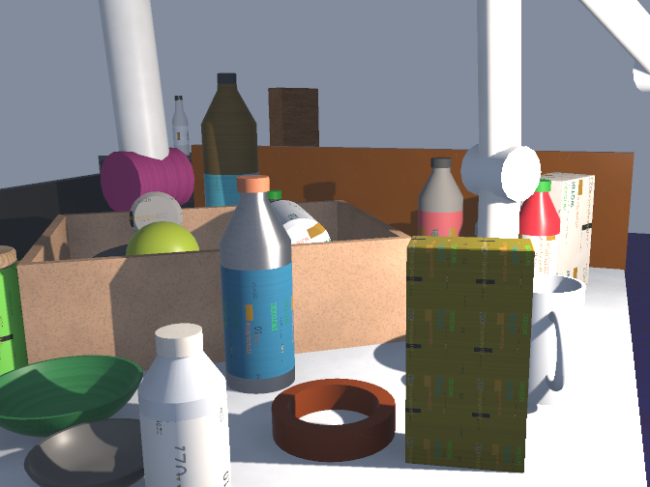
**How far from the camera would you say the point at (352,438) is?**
20.4 inches

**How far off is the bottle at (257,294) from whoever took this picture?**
24.6 inches

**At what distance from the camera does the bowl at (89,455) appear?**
20.9 inches

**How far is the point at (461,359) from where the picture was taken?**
19.2 inches

